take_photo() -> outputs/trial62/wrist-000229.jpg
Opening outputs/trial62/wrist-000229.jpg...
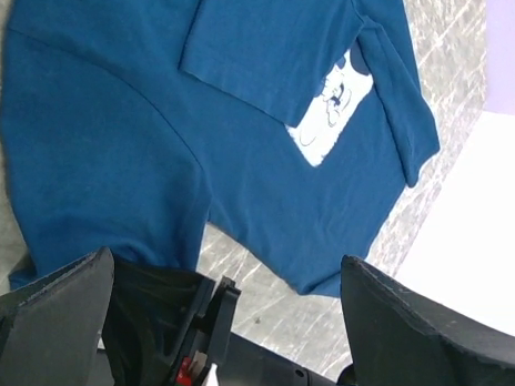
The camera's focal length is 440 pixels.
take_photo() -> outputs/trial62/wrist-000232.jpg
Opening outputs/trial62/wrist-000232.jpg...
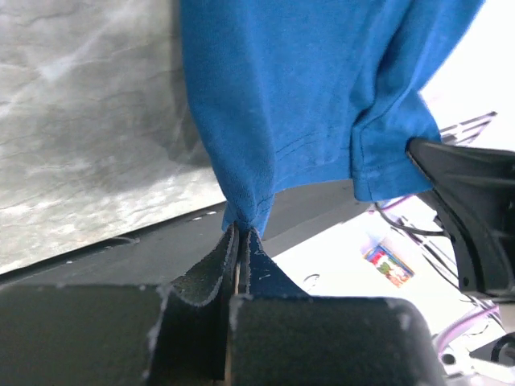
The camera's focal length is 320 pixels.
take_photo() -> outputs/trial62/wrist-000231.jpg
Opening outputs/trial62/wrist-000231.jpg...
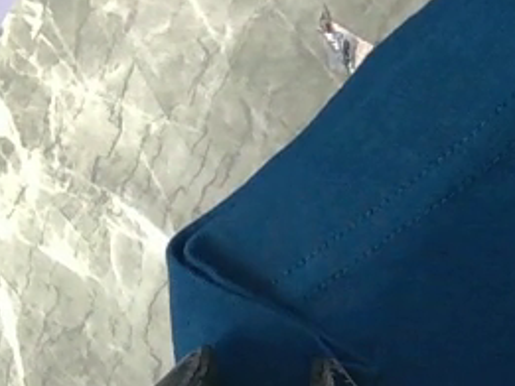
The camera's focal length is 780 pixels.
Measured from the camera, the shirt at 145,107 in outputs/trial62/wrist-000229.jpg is 29.3 cm away.
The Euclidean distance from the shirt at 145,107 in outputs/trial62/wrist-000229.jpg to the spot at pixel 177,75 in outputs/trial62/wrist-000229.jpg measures 3.4 cm.
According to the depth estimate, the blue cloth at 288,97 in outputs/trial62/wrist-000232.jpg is 16.8 cm from the camera.
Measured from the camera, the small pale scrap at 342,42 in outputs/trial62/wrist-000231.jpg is 16.0 cm away.
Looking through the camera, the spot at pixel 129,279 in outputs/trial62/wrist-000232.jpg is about 19.8 cm away.
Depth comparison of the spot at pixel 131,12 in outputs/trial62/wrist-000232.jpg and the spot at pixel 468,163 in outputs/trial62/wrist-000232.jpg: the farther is the spot at pixel 468,163 in outputs/trial62/wrist-000232.jpg.
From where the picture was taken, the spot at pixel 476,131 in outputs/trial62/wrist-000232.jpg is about 59.3 cm away.
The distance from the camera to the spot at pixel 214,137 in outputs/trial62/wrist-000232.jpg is 13.7 cm.
